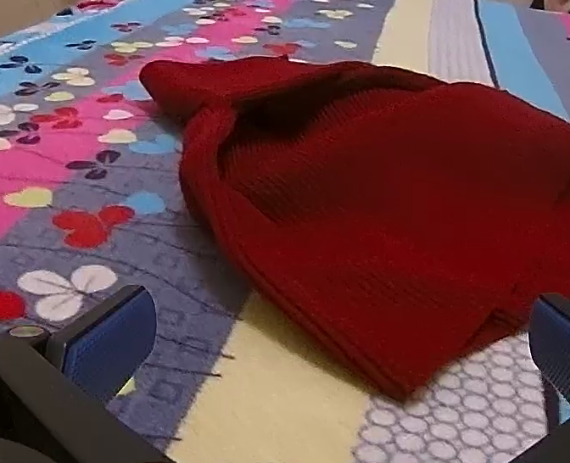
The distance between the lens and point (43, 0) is 220.9 centimetres.
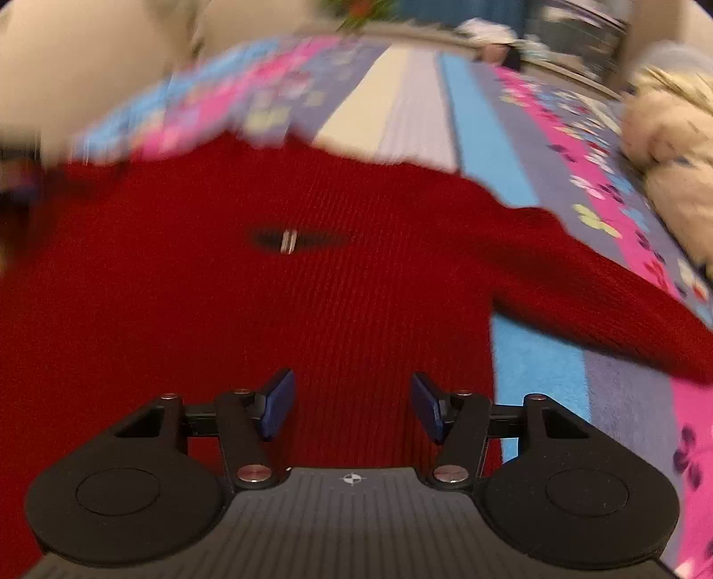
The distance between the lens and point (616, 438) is 17.6 centimetres.
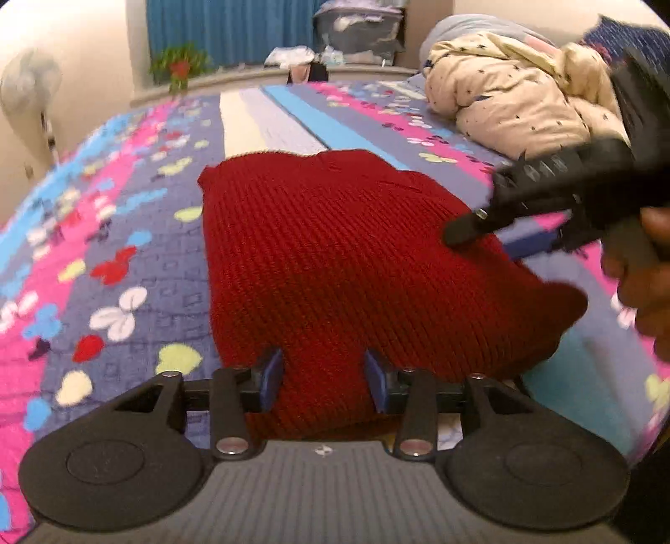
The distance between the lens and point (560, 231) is 18.3 centimetres.
